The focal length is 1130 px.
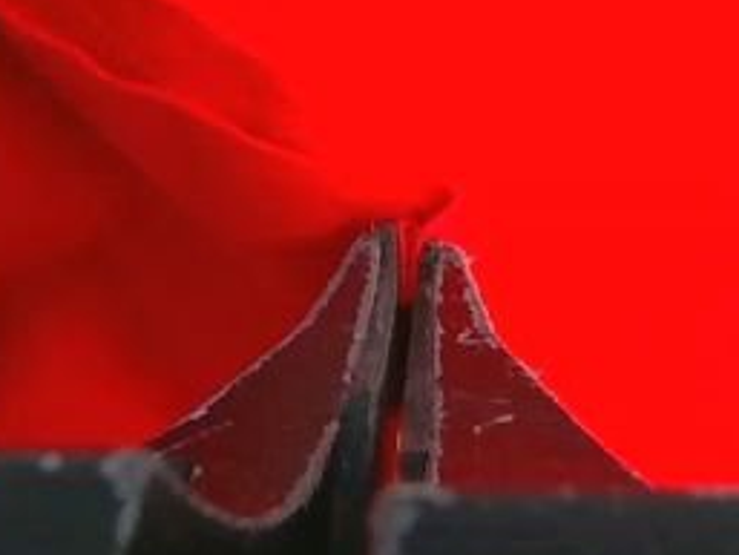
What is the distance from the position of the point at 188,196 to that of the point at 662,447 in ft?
0.627

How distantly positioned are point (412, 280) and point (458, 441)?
0.160ft

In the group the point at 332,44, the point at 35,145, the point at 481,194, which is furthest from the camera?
the point at 481,194

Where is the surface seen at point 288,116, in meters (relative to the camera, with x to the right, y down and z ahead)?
(-0.014, -0.028, 0.195)

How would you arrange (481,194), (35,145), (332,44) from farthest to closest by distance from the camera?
(481,194) → (332,44) → (35,145)

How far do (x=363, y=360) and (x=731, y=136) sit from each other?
0.274 metres

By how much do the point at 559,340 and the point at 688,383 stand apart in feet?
0.198

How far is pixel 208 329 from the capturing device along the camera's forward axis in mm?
194

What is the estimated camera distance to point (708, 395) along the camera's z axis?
34.0 cm

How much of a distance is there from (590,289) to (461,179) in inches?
2.26

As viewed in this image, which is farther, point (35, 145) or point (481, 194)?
point (481, 194)

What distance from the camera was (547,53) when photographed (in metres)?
0.289

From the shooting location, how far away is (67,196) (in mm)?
184

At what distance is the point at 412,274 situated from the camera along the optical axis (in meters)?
0.132

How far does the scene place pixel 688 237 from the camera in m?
0.333

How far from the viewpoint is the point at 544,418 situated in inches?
3.51

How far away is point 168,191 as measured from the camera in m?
0.188

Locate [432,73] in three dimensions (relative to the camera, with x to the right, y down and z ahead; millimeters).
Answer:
(15, -48, 263)

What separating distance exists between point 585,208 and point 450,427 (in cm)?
22.2

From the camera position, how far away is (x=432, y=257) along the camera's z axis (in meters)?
0.137

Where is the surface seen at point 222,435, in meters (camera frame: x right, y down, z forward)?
(-0.011, 0.011, 0.086)

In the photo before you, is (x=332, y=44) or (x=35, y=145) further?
(x=332, y=44)
